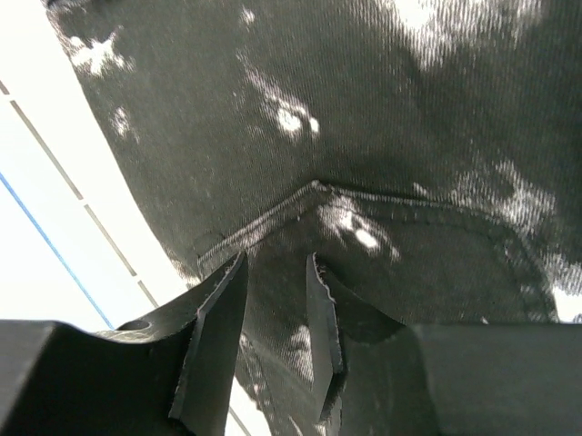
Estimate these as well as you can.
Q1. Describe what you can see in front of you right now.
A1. Dark, faded-looking fabric with pale worn patches and stitched seams fills most of the view. A bright white surface with thin dark lines and a blue line shows on the left. The two dark fingers of my gripper reach in from the bottom edge.

Q2. What depth does the camera see the point at <364, 118> at, in centimeters? Roughly is fine.
A2. 10 cm.

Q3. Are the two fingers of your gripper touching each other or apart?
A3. Apart, with a gap between them

Q4. What lateral offset separates the point at <364, 118> from the gripper's fingertips, in centimeters? Roughly is fine.
A4. Right: 3 cm.

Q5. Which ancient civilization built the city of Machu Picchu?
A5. Machu Picchu was built by the Inca civilization in the 15th century.

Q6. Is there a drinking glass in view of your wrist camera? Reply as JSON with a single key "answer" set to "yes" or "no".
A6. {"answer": "no"}

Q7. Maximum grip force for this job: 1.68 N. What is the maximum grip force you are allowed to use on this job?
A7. The maximum grip force for this job is 1.68 N.

